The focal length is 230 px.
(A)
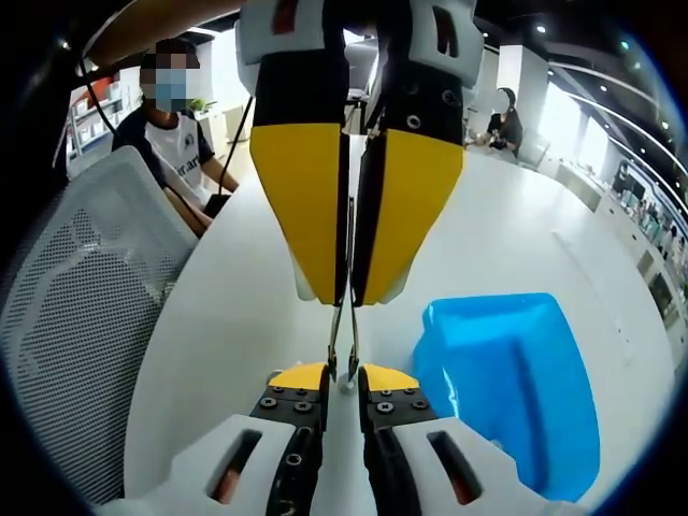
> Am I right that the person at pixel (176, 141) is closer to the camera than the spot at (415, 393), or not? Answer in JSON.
{"result": false}
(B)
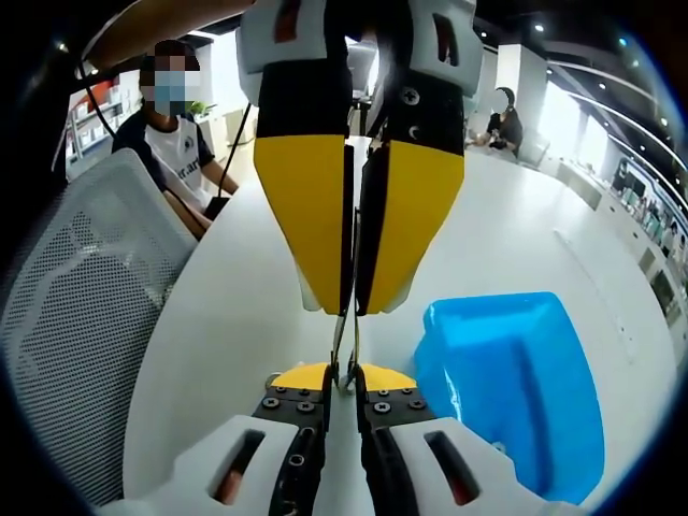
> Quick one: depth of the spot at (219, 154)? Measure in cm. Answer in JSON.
{"result_cm": 260}
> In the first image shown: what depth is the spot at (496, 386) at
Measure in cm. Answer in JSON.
{"result_cm": 12}
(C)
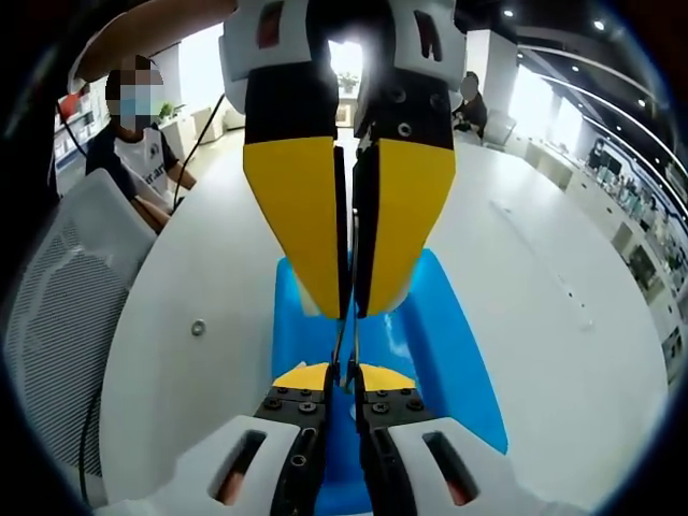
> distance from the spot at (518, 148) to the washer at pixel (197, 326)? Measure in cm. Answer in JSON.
{"result_cm": 327}
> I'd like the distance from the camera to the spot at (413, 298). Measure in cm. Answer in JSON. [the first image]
{"result_cm": 19}
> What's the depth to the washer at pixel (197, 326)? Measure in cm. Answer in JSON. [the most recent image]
{"result_cm": 17}
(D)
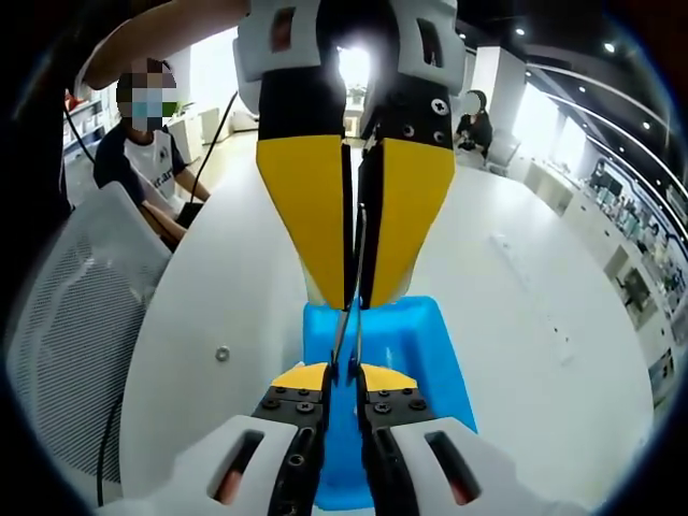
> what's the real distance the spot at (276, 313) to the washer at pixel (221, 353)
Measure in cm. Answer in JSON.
{"result_cm": 8}
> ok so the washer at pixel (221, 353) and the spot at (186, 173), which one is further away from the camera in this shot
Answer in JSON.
{"result": "spot at (186, 173)"}
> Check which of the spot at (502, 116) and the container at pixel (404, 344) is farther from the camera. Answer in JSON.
{"result": "spot at (502, 116)"}
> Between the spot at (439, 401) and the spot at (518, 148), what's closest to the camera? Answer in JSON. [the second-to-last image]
{"result": "spot at (439, 401)"}
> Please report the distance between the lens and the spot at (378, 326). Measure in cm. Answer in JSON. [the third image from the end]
{"result_cm": 16}
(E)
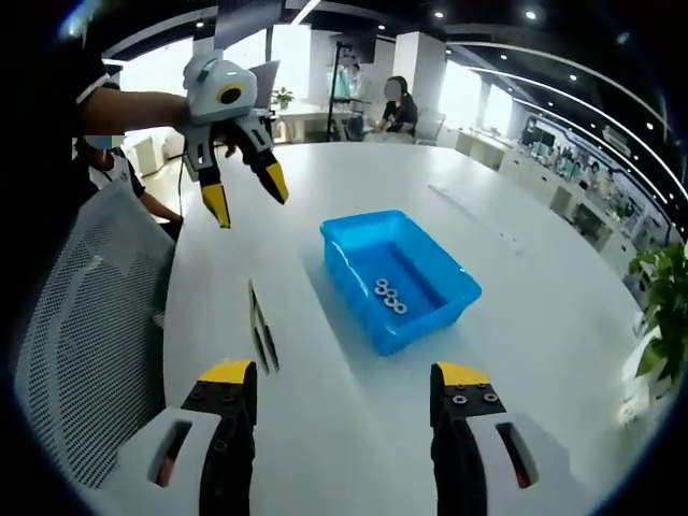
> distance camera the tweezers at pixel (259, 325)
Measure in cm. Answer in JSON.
{"result_cm": 22}
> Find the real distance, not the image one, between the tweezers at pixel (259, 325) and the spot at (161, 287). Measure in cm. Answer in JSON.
{"result_cm": 18}
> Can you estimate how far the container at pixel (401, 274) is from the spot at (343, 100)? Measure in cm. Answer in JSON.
{"result_cm": 197}
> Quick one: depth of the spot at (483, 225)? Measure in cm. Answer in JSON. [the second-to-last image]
{"result_cm": 42}
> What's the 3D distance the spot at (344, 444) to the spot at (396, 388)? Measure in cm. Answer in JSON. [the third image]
{"result_cm": 8}
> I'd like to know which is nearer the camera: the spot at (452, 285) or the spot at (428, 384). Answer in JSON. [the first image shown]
{"result": "spot at (428, 384)"}
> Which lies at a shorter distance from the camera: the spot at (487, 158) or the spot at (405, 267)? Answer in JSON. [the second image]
{"result": "spot at (405, 267)"}
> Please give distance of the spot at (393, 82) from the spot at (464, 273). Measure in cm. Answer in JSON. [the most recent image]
{"result_cm": 226}
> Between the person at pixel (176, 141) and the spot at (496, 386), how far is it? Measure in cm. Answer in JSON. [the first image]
{"result_cm": 86}
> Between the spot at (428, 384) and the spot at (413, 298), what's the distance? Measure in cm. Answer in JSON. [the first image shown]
{"result_cm": 9}
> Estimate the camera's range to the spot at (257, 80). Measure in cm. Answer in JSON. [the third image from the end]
{"result_cm": 4}
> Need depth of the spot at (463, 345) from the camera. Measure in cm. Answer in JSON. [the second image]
{"result_cm": 14}
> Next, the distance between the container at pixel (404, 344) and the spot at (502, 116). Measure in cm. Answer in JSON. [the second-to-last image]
{"result_cm": 418}
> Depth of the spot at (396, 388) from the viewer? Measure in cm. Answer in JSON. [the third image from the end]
{"result_cm": 8}
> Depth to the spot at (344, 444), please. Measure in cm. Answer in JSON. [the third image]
{"result_cm": 11}
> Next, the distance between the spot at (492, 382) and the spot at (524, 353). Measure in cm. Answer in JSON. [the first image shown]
{"result_cm": 4}
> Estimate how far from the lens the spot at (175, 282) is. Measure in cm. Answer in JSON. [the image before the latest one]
{"result_cm": 24}
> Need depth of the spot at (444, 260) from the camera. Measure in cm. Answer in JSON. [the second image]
{"result_cm": 22}
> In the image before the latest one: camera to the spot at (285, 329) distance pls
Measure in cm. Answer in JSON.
{"result_cm": 22}
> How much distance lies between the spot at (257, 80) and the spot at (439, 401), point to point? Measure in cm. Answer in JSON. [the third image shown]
{"result_cm": 20}
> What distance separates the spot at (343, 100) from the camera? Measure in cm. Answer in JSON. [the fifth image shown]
{"result_cm": 163}
